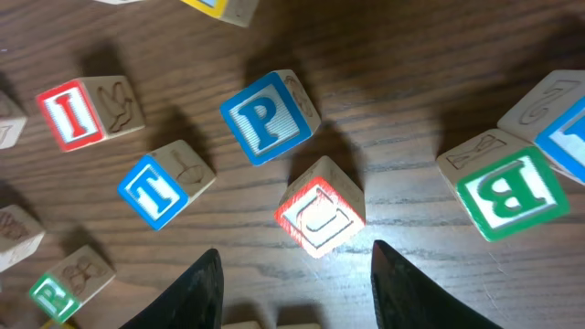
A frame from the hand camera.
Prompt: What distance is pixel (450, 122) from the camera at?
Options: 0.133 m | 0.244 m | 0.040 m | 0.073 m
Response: 0.133 m

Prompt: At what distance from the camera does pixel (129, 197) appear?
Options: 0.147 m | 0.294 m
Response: 0.147 m

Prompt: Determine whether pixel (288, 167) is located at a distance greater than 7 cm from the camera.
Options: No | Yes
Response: Yes

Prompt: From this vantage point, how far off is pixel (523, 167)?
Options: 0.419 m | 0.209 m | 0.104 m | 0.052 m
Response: 0.104 m

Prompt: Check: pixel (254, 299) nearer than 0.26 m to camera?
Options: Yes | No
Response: Yes

